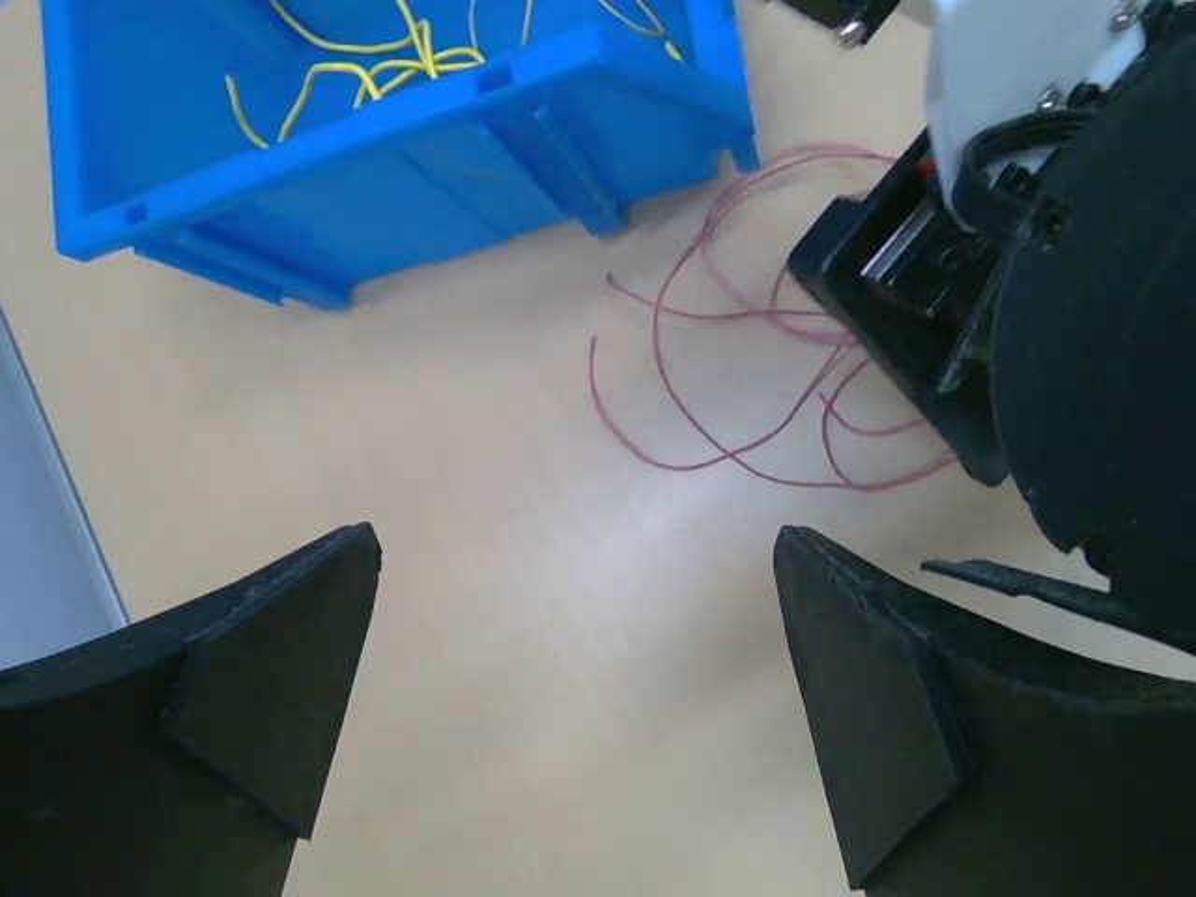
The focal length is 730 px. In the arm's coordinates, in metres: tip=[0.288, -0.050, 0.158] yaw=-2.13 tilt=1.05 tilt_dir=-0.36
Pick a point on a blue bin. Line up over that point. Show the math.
Blue bin: at (580, 122)
Going straight down, the gripper lands at: (710, 543)
Offset right in the image ≈ -0.021 m
Offset up in the image ≈ 0.130 m
Image right, in the arm's axes = (cos(yaw), sin(yaw)) = (cos(-2.13), sin(-2.13)) = (-0.531, -0.848)
Image up, in the arm's axes = (-sin(yaw), cos(yaw)) = (0.848, -0.531)
Move = offset right · image right + offset up · image up = -0.021 · (-0.531, -0.848) + 0.130 · (0.848, -0.531) = (0.121, -0.051) m
Goal = tip + move = (0.288, -0.050) + (0.121, -0.051) = (0.409, -0.101) m
Length of the move = √(0.121² + (-0.051)²) = 0.131 m
Already lined up (within 0.02 m)? 0.131 ≥ 0.02, so no
